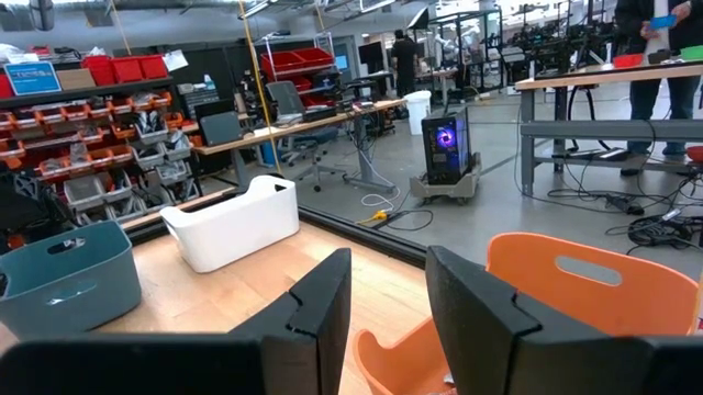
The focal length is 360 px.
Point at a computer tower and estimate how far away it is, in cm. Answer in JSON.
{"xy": [445, 126], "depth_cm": 257.8}
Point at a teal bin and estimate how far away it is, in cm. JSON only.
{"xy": [71, 290], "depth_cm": 39.9}
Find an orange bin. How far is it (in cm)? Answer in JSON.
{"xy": [645, 306], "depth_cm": 25.1}
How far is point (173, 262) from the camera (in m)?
0.579
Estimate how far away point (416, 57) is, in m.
4.877
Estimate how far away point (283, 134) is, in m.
2.614
